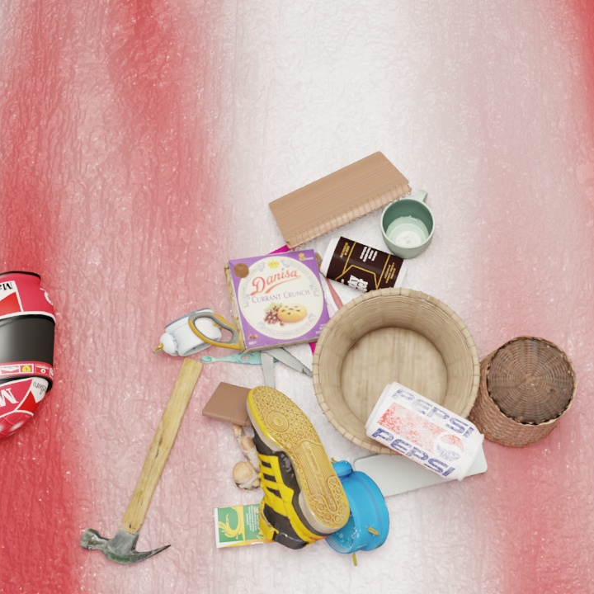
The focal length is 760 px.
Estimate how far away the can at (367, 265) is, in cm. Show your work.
Opposite edges: (323, 255), (400, 282)
Actual size across the view ≈ 13.0 cm
Size in pixels = √((400 − 323)² + (282 − 255)²) = 82 px
Depth = focal length × actual size ÷ size in pixels = 760 × 13.0 ÷ 82 = 120.5 cm
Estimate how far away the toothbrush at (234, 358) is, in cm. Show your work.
Opposite edges: (200, 358), (260, 358)
Actual size across the view ≈ 9.9 cm
Size in pixels = 260 − 200 = 60 px
Depth = focal length × actual size ÷ size in pixels = 760 × 9.9 ÷ 60 = 125.4 cm
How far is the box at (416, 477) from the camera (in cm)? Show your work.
Opposite edges: (353, 469), (486, 462)
Actual size across the view ≈ 20.3 cm
Size in pixels = √((486 − 353)² + (469 − 462)²) = 133 px
Depth = focal length × actual size ÷ size in pixels = 760 × 20.3 ÷ 133 = 116.0 cm
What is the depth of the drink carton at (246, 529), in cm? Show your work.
Opposite edges: (215, 546), (270, 539)
Actual size across the view ≈ 8.4 cm
Size in pixels = √((270 − 215)² + (546 − 539)²) = 55 px
Depth = focal length × actual size ÷ size in pixels = 760 × 8.4 ÷ 55 = 116.1 cm
